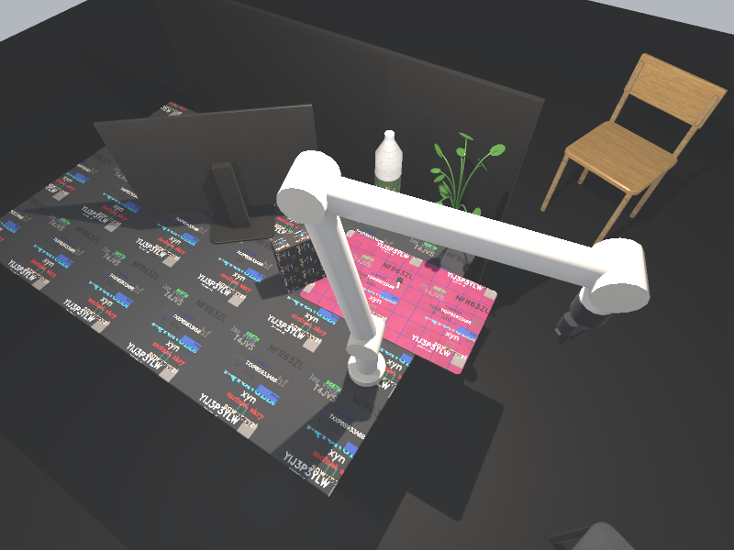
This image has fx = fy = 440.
Along the viewing direction, how far away is the box at pixel <296, 258>? Measure in m. Just the number.
1.28
Which is at less depth: the monitor at pixel <213, 163> or the spot at pixel <262, 229>?
monitor at pixel <213, 163>
How far is the bottle at pixel <388, 163> from where the picture was taken? Measure in m. Just the number.
1.39
Report the depth value at the spot at pixel <124, 185>. Measure in m. Just the number.
1.68
Looking at this photo, what's the depth of the spot at pixel <394, 182>? Measure in m. Just the number.
1.47
Please determine whether the spot at pixel <617, 153> is closer to the camera than the spot at pixel <387, 422>. Write 1 for yes and 0 for no.
0
